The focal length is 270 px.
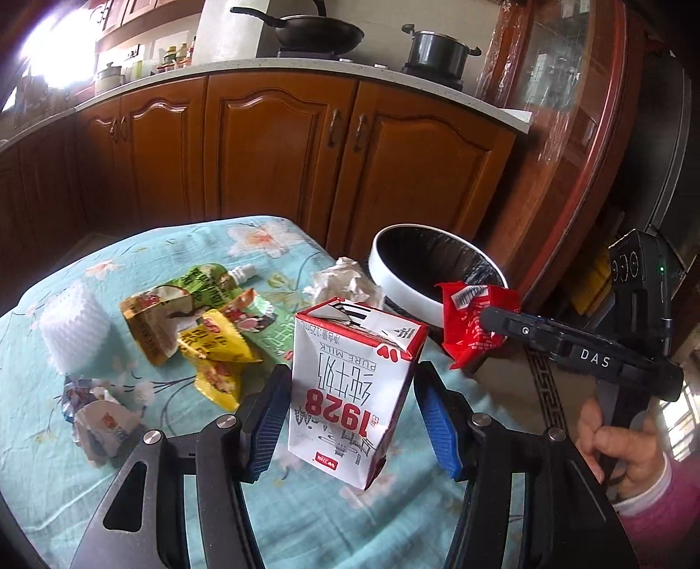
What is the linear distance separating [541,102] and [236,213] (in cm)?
107.5

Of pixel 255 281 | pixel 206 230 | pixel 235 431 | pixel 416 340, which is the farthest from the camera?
pixel 206 230

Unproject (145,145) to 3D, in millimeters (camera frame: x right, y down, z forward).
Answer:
(-759, -565, 652)

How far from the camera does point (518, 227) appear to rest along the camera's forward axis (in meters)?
0.66

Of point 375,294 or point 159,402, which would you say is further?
point 375,294

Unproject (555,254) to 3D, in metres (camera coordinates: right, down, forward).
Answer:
(0.566, -0.127, 0.602)

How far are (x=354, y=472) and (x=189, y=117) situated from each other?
98.2cm

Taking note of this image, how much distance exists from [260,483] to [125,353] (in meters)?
0.18

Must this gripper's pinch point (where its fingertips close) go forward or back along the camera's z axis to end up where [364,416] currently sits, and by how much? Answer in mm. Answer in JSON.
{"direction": "back", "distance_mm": 29}

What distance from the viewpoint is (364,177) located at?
73.6cm

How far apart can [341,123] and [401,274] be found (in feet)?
1.55

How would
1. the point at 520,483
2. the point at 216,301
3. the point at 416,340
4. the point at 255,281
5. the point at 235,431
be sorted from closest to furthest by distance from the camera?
the point at 235,431, the point at 416,340, the point at 520,483, the point at 216,301, the point at 255,281

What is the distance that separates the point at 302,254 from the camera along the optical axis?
1.153ft

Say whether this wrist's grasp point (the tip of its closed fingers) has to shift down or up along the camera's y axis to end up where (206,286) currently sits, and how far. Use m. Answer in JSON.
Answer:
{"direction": "up", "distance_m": 0.048}

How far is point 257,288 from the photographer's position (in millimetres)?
292

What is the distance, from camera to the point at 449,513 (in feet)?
0.51

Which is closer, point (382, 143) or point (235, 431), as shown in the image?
point (235, 431)

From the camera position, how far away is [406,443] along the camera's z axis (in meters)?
0.20

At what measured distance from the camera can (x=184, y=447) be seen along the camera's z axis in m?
0.07

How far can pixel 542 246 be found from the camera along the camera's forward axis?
637 millimetres

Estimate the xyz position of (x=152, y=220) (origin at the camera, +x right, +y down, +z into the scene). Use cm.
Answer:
(-83.1, -32.8, 86.5)

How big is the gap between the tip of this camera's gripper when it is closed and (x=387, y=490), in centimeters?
11.6

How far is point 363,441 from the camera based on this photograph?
104 mm

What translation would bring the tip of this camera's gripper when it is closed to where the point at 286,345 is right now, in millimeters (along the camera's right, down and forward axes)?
(-54, 2, 84)

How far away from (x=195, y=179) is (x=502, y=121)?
38.39 inches

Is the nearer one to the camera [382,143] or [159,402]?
[159,402]

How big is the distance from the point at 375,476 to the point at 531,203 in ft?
2.53
